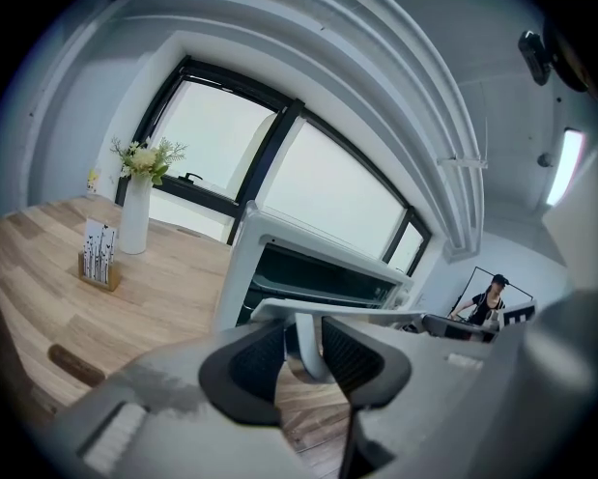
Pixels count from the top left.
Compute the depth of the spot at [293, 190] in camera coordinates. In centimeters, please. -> 108.3 cm.
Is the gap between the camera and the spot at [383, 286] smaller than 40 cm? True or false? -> True.
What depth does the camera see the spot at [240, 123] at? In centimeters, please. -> 80.7 cm.
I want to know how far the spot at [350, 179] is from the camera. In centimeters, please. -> 121.0 cm.
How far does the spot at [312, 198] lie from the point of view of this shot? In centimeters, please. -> 115.1 cm.
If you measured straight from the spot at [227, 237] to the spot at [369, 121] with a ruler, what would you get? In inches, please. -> 49.7 in.
